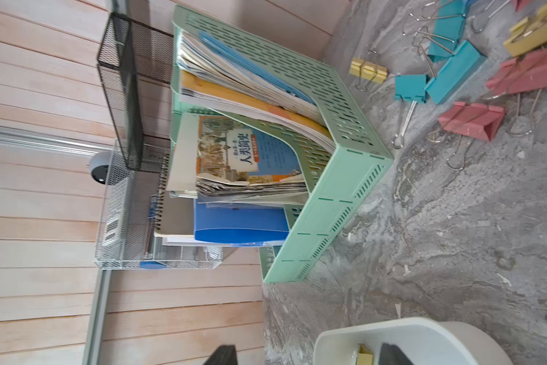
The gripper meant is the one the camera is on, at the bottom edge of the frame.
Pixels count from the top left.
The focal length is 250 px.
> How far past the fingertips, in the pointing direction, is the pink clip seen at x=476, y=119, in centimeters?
17.8
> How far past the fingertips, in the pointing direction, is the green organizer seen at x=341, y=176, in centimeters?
25.1
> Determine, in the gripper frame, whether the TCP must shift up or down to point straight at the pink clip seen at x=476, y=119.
up
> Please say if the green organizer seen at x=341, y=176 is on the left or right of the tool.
right
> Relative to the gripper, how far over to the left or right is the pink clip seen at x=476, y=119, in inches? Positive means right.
6.0
